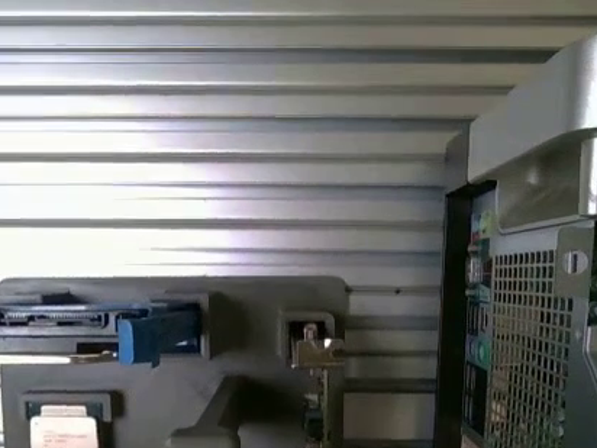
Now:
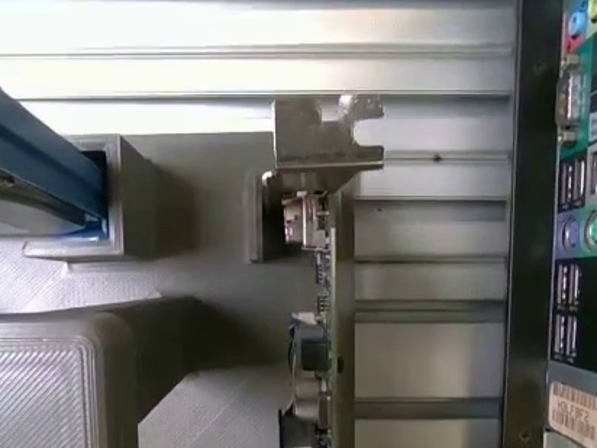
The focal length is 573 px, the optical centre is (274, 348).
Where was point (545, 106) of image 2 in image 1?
[460, 269]
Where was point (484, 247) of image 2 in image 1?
[426, 346]
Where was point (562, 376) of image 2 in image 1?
[467, 432]
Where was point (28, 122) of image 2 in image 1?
[177, 320]
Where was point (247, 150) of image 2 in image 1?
[278, 286]
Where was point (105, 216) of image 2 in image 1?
[197, 339]
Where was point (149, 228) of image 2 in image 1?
[219, 336]
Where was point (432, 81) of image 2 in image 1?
[395, 244]
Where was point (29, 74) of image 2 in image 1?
[143, 235]
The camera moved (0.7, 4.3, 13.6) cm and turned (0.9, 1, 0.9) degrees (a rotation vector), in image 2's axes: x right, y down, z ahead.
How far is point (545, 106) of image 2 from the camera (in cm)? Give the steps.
In image 1: (460, 269)
Lens distortion: small
Corrected for the turn = (460, 269) rotated by (-0.9, -1, -0.9) degrees = (447, 276)
Shift in y = 276 - 106 = 170 px
Pixels from centre = 276 - 348 = -72 px
Depth = (focal length * move down - pixels from centre * move ahead) / shift = (573 * 4.3 - (-72) * 13.6) / 170 = (2463.9 - (-979.2)) / 170 = 3443.1 / 170 = 20.3 cm
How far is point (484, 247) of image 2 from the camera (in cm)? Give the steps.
In image 1: (426, 346)
Lens distortion: small
Corrected for the turn = (426, 346) rotated by (-0.9, -1, -0.9) degrees = (415, 353)
Shift in y = 353 - 247 = 106 px
Pixels from centre = 353 - 348 = 5 px
Depth = (focal length * move down - pixels from centre * move ahead) / shift = (573 * 4.3 - 5 * 13.6) / 106 = (2463.9 - 68) / 106 = 2395.9 / 106 = 22.6 cm
